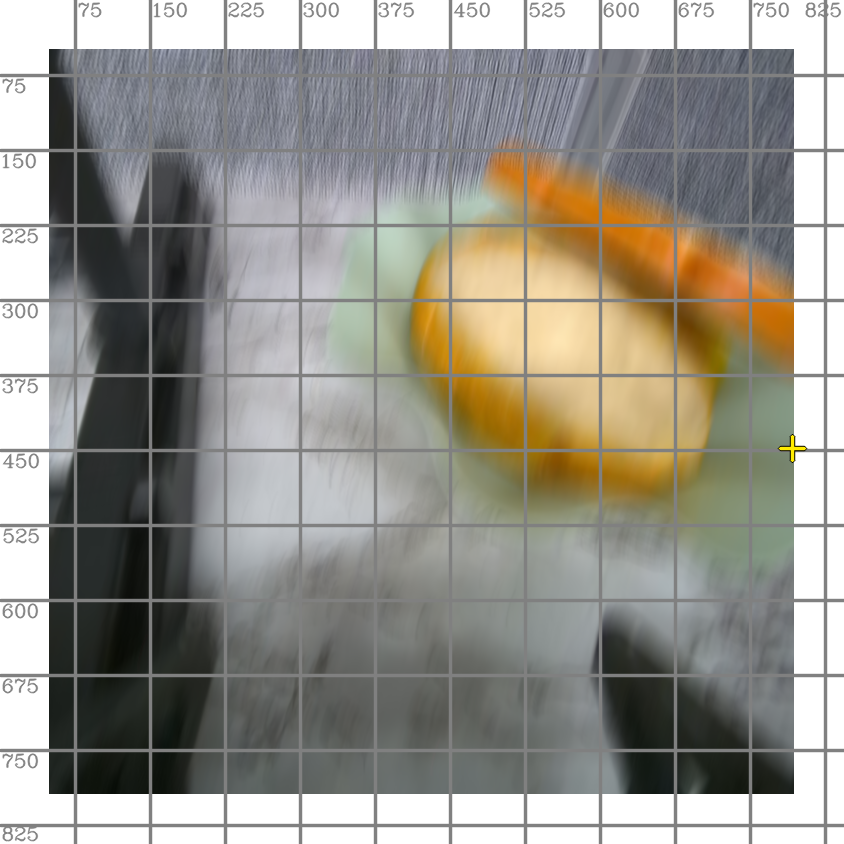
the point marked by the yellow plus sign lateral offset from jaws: 140 mm to the right
